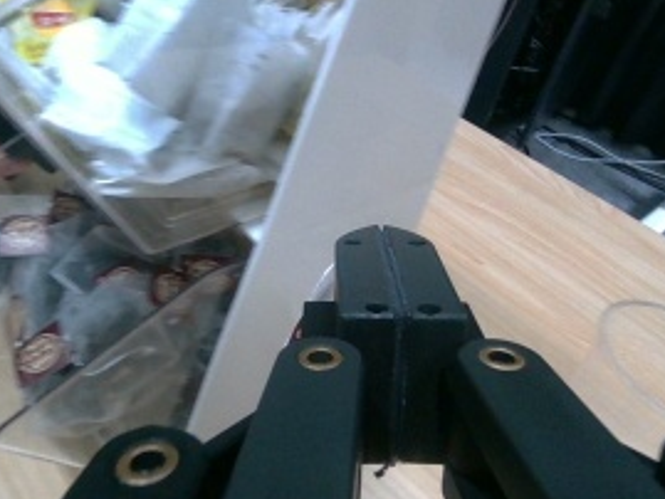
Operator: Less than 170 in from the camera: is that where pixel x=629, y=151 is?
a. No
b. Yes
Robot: b.
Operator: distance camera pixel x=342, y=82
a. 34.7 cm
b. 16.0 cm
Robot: b.
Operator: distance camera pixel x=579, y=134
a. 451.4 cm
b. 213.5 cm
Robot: b.
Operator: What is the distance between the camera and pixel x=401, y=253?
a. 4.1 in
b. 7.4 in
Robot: a.
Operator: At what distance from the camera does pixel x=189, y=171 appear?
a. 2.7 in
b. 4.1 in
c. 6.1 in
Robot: c.
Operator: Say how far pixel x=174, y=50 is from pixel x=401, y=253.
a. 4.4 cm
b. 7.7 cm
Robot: b.
